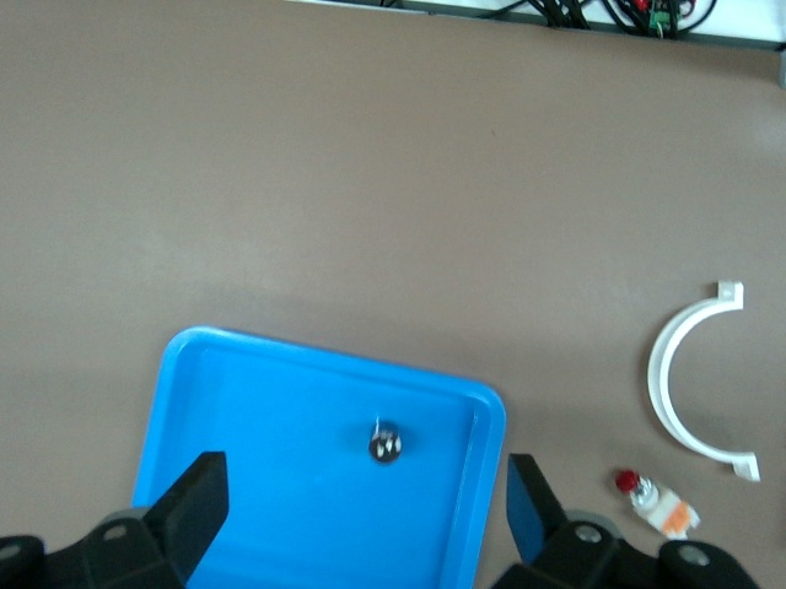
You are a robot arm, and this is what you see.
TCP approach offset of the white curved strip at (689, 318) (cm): 31.2
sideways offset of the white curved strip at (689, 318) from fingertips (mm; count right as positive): +303
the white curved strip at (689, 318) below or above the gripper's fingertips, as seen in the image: above
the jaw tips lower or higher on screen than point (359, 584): higher
